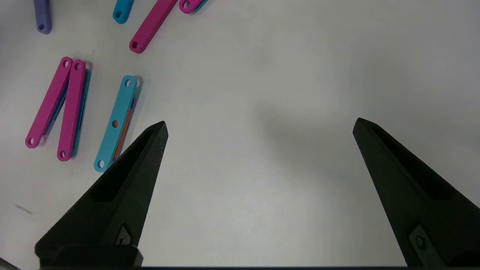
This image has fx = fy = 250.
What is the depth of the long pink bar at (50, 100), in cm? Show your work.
Real size ~ 13.0 cm
Endpoints: (30, 147), (70, 58)
Apparent size = sqrt((70 - 30)**2 + (147 - 58)**2) = 98 px
Depth = focal length * real size / apparent size = 250 * 13.0 / 98 = 33.2 cm
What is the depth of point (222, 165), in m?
0.259
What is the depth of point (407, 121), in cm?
22.0
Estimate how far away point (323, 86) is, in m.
0.241
